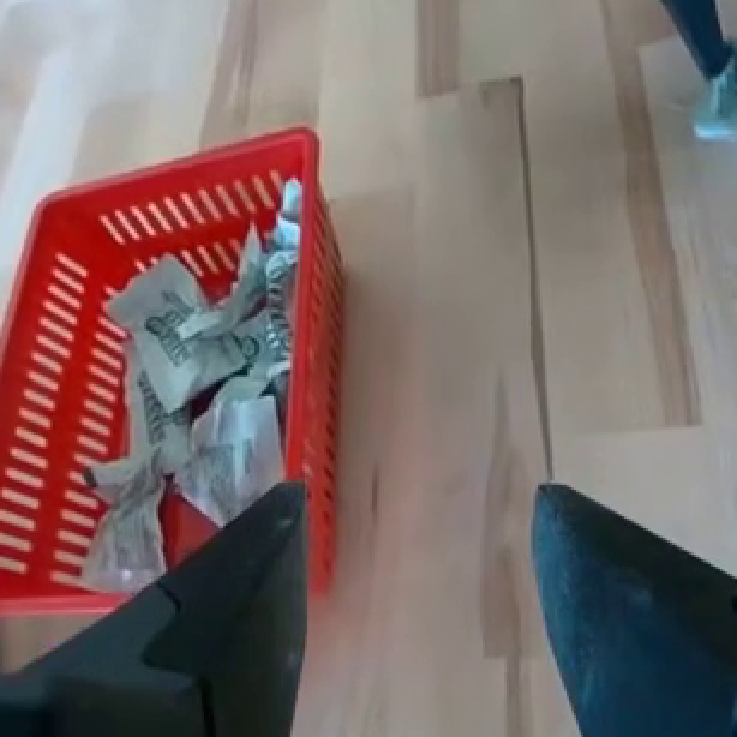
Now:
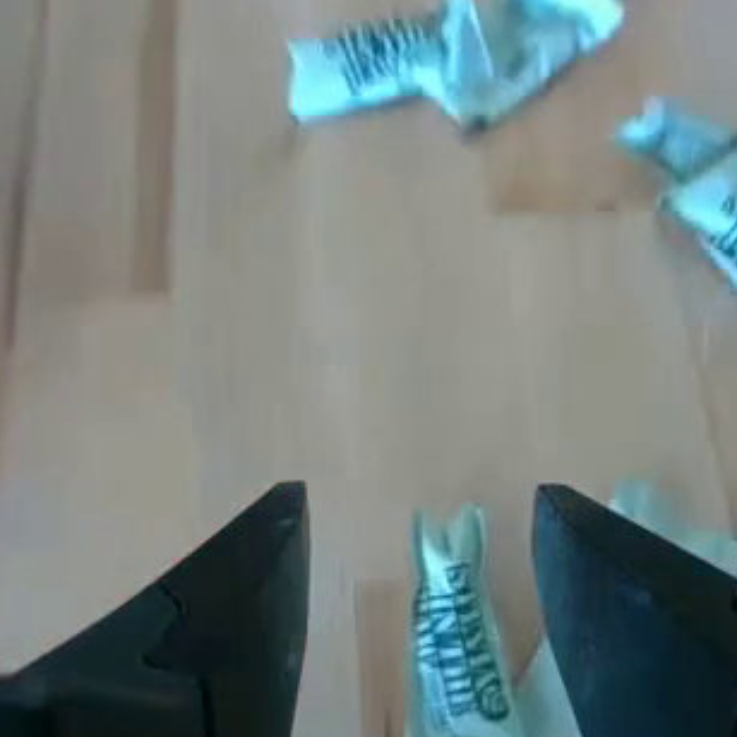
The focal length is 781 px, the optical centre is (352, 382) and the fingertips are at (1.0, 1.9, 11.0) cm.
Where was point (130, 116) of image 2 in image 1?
[631, 261]
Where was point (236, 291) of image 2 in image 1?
out of view
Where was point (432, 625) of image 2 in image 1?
out of view
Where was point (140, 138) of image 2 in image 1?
[644, 281]
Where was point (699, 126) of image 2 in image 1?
out of view
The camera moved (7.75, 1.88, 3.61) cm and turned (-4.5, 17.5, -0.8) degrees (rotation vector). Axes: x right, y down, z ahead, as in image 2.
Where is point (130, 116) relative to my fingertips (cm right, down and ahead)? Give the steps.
Same point in image 1: (631, 261)
Lens distortion: small
With the camera's turn undone = (631, 261) rotated by (4.5, -17.5, 0.8) degrees = (385, 208)
Shift in x = 385 - 130 = 255 px
Pixels from centre = 385 - 352 = 33 px
Depth = (focal length × move right - pixels from centre × move ahead) / shift = (781 × 7.75 - 33 × 3.61) / 255 = (6052.75 - 119.13) / 255 = 5933.62 / 255 = 23.3 cm
Right of the camera = (x - centre x) × depth / focal length = (130 - 352) × 23.3 / 781 = -6.6 cm
Down from the camera = (y - centre y) × depth / focal length = (116 - 382) × 23.3 / 781 = -7.9 cm
Offset = (right, down, depth) - fingertips = (-6.6, -7.9, 23.3) - (1.0, 1.9, 11.0) = (-7.6, -9.8, 12.3) cm
Between the fingers? no
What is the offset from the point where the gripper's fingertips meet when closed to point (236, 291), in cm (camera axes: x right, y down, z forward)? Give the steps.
Same point in image 1: out of view, so can't triangulate
Depth ≈ 20.7 cm
Right of the camera = (x - centre x) × depth / focal length = (236 - 352) × 20.7 / 781 = -3.1 cm
Down from the camera = (y - centre y) × depth / focal length = (291 - 382) × 20.7 / 781 = -2.4 cm
Offset = (right, down, depth) - fingertips = (-3.1, -2.4, 20.7) - (1.0, 1.9, 11.0) = (-4.1, -4.3, 9.7) cm
Between the fingers? no
